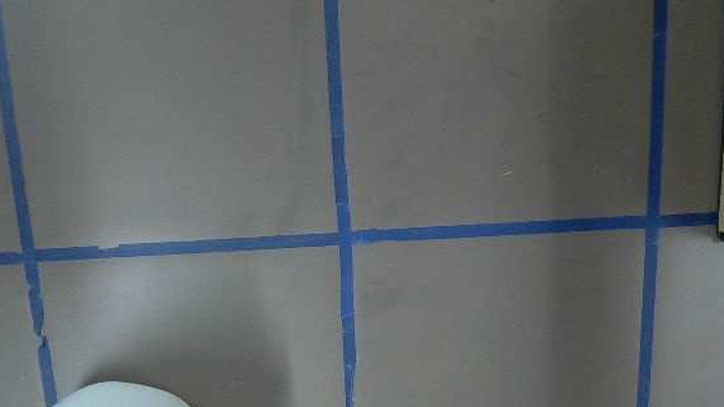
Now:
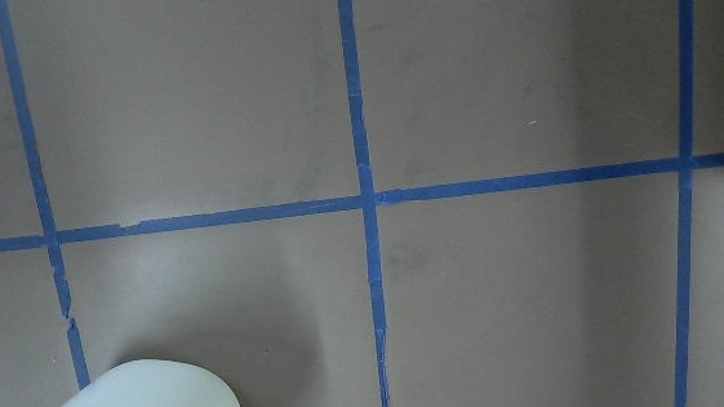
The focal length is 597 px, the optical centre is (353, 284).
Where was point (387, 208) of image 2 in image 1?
[363, 246]
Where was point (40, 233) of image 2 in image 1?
[18, 250]
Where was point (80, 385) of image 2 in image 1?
[47, 404]
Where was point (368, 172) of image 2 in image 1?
[346, 210]
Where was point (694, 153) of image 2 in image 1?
[662, 212]
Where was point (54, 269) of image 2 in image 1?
[30, 286]
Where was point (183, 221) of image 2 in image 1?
[162, 247]
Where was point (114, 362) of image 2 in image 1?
[82, 382]
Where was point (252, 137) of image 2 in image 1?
[235, 170]
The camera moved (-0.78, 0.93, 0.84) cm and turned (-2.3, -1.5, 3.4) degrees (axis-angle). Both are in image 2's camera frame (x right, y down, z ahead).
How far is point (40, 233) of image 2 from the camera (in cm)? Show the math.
Same point in image 1: (18, 250)
Lens distortion: small
Corrected for the turn = (18, 250) rotated by (2.3, 1.5, -3.4) degrees = (35, 246)
Parallax in y = 246 - 233 = 13 px
Pixels from centre = 246 - 284 = -38 px
Depth = (focal length * move down - pixels from centre * move ahead) / parallax = (597 * 0.93 - (-38) * 0.84) / 13 = (555.21 - (-31.92)) / 13 = 587.13 / 13 = 45.2 cm
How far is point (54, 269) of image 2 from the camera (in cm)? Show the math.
Same point in image 1: (30, 286)
Lens distortion: small
Corrected for the turn = (30, 286) rotated by (2.3, 1.5, -3.4) degrees = (50, 281)
Parallax in y = 281 - 269 = 12 px
Pixels from centre = 281 - 284 = -3 px
Depth = (focal length * move down - pixels from centre * move ahead) / parallax = (597 * 0.93 - (-3) * 0.84) / 12 = (555.21 - (-2.52)) / 12 = 557.73 / 12 = 46.5 cm
